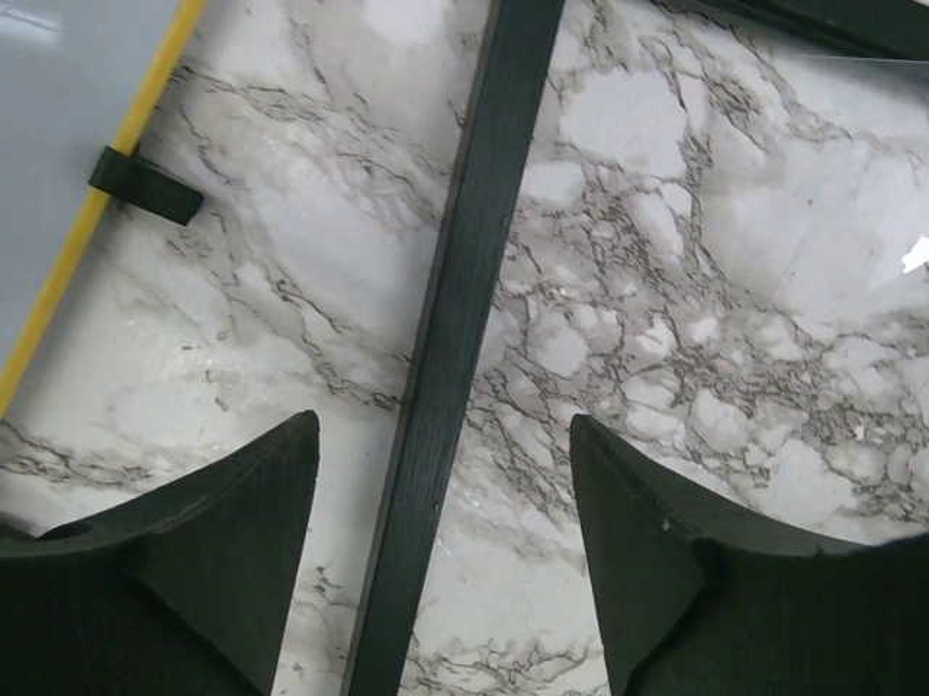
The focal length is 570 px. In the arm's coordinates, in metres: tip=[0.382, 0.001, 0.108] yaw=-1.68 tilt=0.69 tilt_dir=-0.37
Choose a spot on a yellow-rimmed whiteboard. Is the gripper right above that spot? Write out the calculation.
Yellow-rimmed whiteboard: pixel (84, 65)
Where the gripper would land: (414, 367)
Gap right in the image: about -0.093 m
Gap up in the image: about 0.096 m
Image right, in the arm's axes = (cos(yaw), sin(yaw)) = (cos(-1.68), sin(-1.68)) = (-0.109, -0.994)
Image up, in the arm's axes = (-sin(yaw), cos(yaw)) = (0.994, -0.109)
Move = gap right * image right + gap up * image up = -0.093 * (-0.109, -0.994) + 0.096 * (0.994, -0.109) = (0.106, 0.082) m
New position = tip + move = (0.382, 0.001) + (0.106, 0.082) = (0.488, 0.083) m
Length of the move = sqrt(0.106^2 + 0.082^2) = 0.134 m
Lined up (within 0.02 m)? 0.134 >= 0.02, so no
